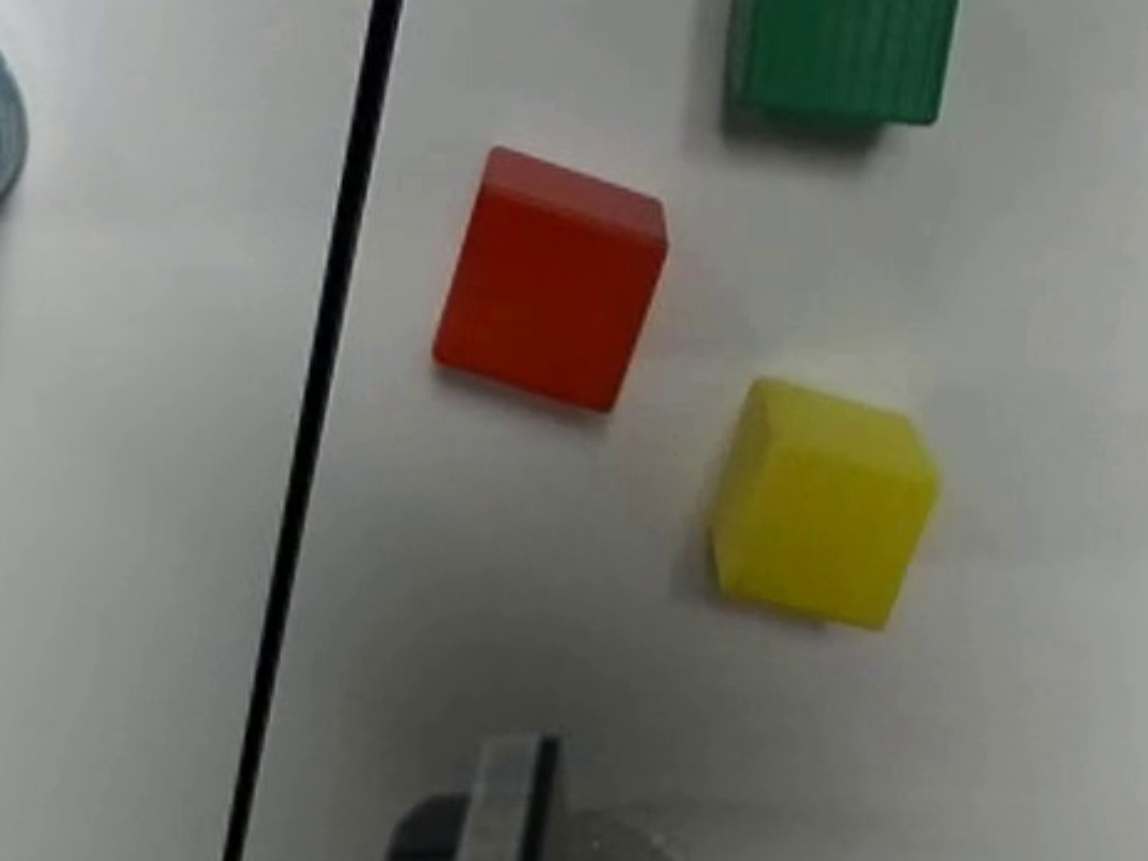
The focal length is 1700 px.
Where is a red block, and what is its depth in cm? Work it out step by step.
Position in the image: (561, 259)
Edge pixels: (461, 252), (645, 311)
Size in pixels = √((645 - 461)² + (311 - 252)²) = 193 px
Real size ≈ 4.9 cm
Distance = focal length × real size / size in pixels = 1700 × 4.9 / 193 = 43.2 cm
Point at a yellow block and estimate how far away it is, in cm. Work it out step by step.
Position in the image: (824, 482)
Edge pixels: (794, 610), (852, 402)
Size in pixels = √((852 - 794)² + (610 - 402)²) = 216 px
Real size ≈ 6.2 cm
Distance = focal length × real size / size in pixels = 1700 × 6.2 / 216 = 48.8 cm
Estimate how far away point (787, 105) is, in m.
0.414
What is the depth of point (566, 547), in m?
0.519
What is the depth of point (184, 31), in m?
0.449
